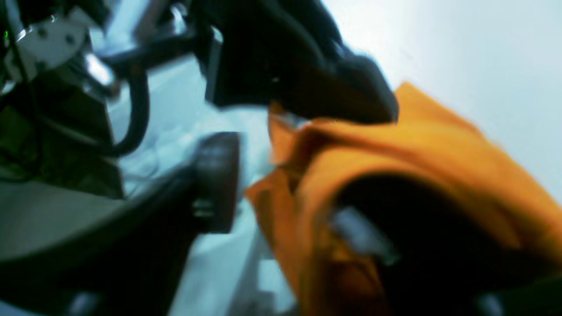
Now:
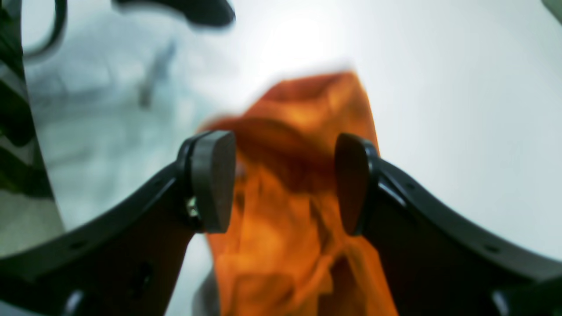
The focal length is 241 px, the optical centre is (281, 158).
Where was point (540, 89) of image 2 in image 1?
out of view
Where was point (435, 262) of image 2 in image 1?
on the gripper
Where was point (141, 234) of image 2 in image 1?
on the gripper
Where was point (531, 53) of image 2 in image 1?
out of view
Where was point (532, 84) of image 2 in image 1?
out of view
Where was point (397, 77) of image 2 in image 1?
[540, 31]
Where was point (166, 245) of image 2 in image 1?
on the gripper
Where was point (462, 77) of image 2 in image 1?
out of view
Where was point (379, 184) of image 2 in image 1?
on the gripper
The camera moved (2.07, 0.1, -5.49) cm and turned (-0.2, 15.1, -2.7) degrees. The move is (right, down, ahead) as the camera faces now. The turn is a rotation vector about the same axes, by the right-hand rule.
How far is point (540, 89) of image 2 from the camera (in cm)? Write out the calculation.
In image 1: out of view, so can't triangulate
Estimated depth ~ 33.1 cm
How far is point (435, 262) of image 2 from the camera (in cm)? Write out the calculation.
In image 1: it moves with the camera, so can't triangulate
Estimated depth ~ 5.8 cm
